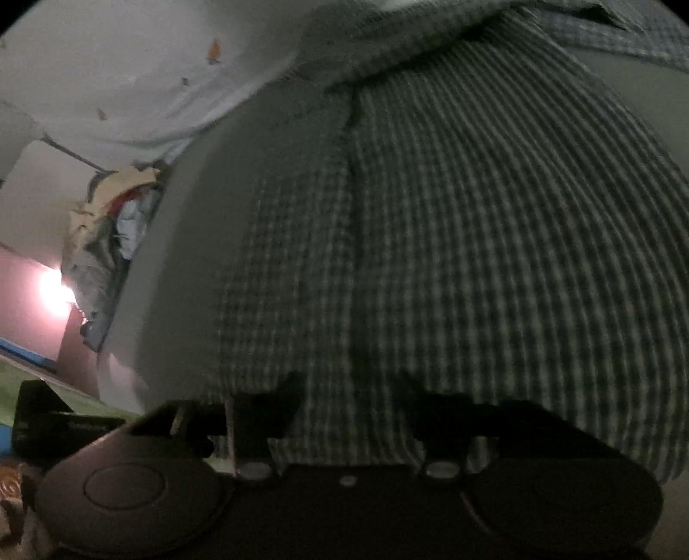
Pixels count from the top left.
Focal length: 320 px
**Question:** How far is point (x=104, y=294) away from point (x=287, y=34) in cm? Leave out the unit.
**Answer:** 66.7

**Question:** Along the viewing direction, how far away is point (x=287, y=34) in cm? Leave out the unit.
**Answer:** 46.8

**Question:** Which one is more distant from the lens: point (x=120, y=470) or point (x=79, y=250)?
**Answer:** point (x=79, y=250)

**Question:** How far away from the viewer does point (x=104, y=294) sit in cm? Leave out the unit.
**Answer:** 55.1

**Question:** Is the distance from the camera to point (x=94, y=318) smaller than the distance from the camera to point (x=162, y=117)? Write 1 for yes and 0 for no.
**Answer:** 1

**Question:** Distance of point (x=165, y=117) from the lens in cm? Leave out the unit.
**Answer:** 64.0

